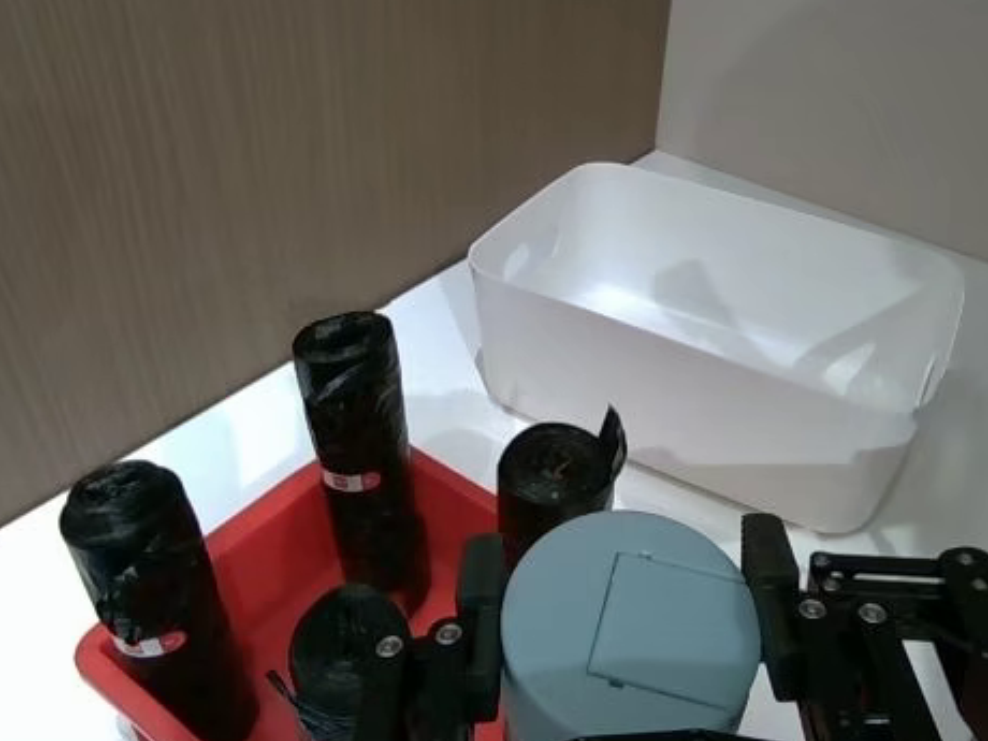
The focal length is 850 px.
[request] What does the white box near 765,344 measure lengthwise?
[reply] roughly 33.1 centimetres
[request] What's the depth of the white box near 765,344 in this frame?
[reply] roughly 67.0 centimetres
